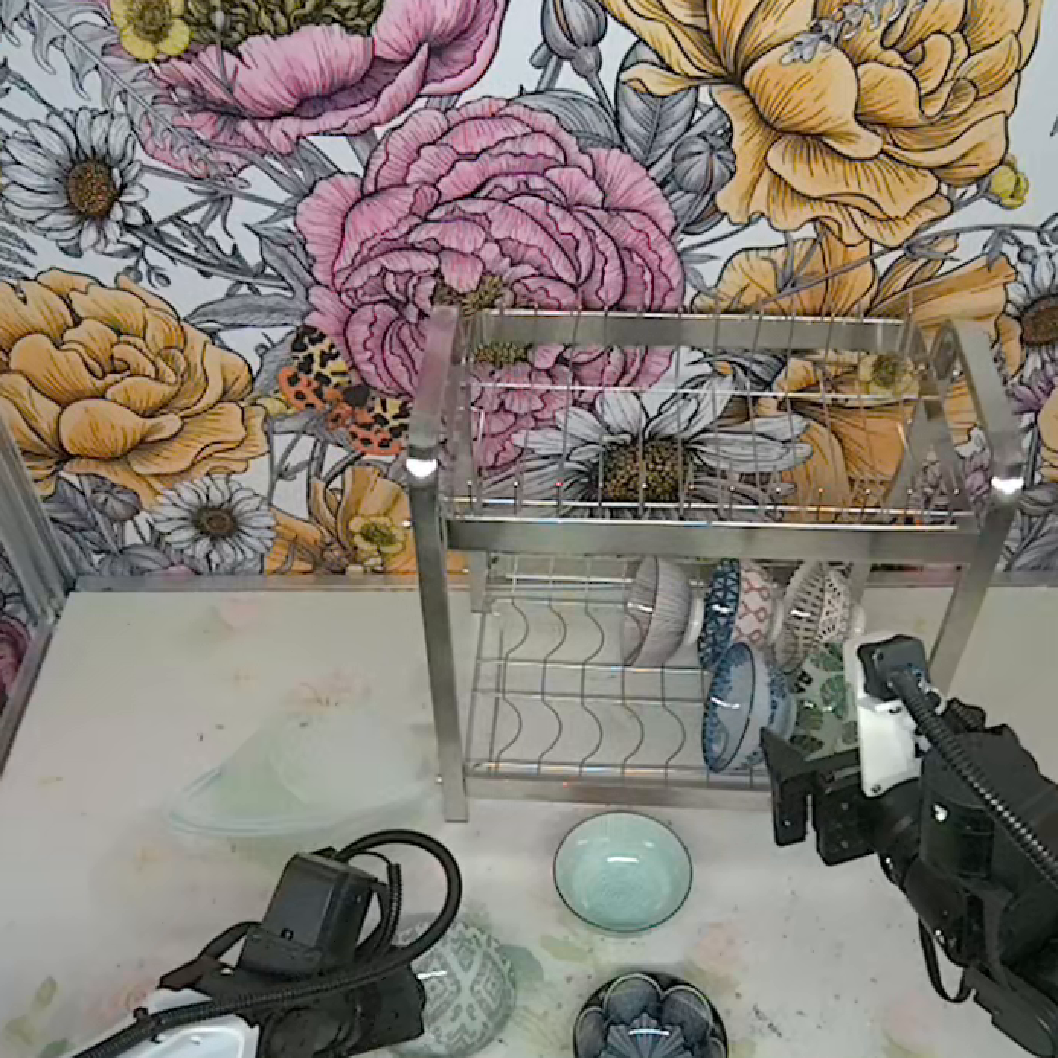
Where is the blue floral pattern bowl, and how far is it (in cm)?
(729, 689), 106.9 cm
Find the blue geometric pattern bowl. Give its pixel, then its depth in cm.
(720, 605), 115.5 cm
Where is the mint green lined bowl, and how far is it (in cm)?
(622, 871), 99.6 cm
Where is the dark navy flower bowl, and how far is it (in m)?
(650, 1045), 0.898 m
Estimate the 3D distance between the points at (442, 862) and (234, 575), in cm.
59.7
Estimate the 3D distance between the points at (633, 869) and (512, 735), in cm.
16.3
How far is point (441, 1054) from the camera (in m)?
0.88
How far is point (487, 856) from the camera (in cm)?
102.4
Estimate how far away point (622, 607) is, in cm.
115.9
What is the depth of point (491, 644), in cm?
114.2
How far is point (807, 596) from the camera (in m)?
1.14
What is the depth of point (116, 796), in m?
1.05
